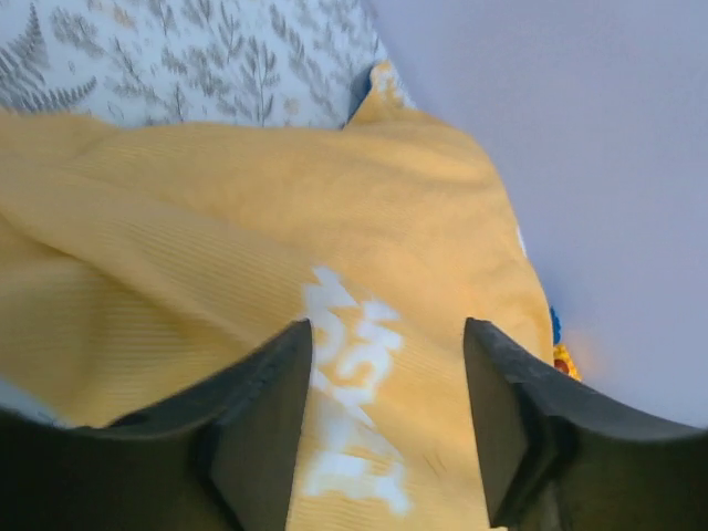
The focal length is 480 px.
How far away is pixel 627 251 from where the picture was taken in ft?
1.748

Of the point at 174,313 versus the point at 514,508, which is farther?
the point at 174,313

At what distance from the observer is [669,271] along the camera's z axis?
52.1 centimetres

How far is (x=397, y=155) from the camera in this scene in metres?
0.316

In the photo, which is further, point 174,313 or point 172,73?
point 172,73

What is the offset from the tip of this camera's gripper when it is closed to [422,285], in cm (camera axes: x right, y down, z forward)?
(3.0, -0.8, 14.4)

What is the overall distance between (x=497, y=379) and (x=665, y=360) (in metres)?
0.627

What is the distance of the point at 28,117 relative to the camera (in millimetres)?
254

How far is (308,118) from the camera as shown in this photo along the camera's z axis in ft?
1.341

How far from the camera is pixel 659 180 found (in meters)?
0.472

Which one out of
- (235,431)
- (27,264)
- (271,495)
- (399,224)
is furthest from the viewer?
(399,224)

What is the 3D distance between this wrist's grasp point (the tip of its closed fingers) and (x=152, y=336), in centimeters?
10.0

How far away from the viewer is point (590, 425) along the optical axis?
2.46 inches

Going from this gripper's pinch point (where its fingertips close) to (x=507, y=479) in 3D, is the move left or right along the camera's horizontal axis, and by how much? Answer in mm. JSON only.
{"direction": "right", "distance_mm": 20}

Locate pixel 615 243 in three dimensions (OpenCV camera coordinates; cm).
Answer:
(31.2, -2.6, 53.6)

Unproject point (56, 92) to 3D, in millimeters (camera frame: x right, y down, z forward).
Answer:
(-158, -93, 271)

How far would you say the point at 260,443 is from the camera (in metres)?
0.094

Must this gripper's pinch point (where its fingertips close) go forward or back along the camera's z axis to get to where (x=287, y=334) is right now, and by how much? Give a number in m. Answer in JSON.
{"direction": "back", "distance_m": 0.021}

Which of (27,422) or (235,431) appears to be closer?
(27,422)

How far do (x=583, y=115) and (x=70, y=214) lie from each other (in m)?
0.471

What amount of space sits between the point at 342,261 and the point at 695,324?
51.9 cm

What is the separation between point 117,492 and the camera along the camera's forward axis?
2.09 inches

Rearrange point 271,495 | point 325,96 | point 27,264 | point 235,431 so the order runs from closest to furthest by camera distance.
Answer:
1. point 235,431
2. point 271,495
3. point 27,264
4. point 325,96

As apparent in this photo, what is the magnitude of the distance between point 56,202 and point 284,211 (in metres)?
0.099

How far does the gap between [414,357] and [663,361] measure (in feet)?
1.729

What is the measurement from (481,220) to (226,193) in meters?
0.192

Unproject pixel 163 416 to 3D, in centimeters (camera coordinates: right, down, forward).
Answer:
(-3.0, 2.4, 7.7)
